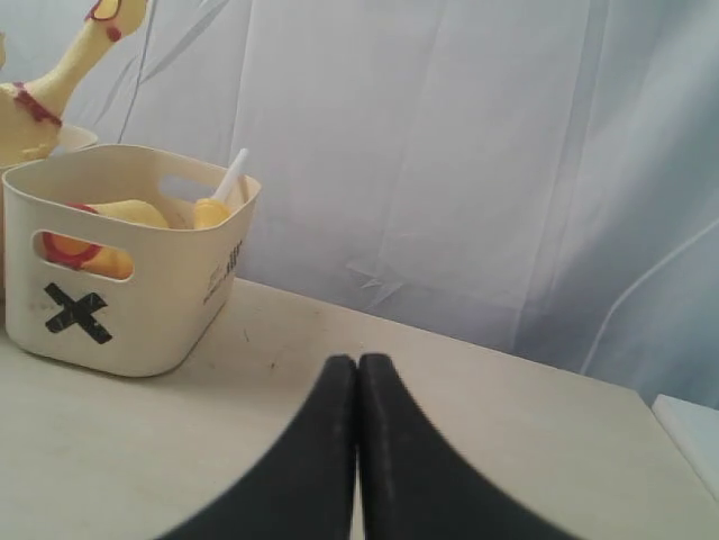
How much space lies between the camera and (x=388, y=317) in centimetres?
84.7

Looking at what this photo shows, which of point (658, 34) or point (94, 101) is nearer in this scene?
point (658, 34)

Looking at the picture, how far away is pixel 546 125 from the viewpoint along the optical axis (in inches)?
28.86

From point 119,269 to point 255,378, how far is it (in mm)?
161

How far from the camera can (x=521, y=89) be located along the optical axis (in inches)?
28.47

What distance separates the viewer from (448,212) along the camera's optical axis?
0.785 metres

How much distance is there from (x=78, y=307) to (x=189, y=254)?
9.7cm

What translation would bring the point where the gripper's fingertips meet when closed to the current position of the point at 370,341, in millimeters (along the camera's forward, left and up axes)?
(525, -15, -79)

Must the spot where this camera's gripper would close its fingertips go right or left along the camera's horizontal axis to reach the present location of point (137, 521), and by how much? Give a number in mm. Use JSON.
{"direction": "left", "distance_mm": 136}

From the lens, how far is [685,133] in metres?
0.712

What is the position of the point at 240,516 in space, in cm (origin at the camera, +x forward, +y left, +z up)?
(6.3, 1.3, -3.0)

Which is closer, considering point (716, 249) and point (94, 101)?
point (716, 249)

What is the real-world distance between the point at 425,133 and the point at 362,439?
69.0 cm

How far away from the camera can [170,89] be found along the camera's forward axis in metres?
0.789

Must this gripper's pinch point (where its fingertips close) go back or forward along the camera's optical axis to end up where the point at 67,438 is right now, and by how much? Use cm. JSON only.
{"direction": "forward", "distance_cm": 27.3}

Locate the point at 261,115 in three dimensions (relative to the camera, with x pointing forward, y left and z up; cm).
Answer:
(78.0, 13.6, 18.4)

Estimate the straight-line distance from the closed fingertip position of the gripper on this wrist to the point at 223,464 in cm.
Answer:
33.0

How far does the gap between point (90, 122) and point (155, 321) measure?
0.500m

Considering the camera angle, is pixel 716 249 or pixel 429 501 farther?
pixel 716 249

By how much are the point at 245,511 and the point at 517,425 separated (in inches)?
21.38

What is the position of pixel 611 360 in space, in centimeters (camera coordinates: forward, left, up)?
(82.1, -37.3, -16.8)

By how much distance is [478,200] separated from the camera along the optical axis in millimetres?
775

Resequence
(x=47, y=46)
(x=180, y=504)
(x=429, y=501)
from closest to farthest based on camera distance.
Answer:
1. (x=429, y=501)
2. (x=180, y=504)
3. (x=47, y=46)

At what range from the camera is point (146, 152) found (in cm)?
63.7

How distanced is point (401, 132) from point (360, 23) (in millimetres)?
150

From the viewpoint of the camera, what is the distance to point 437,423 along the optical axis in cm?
52.6

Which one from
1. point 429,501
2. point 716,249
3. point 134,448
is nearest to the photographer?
point 429,501
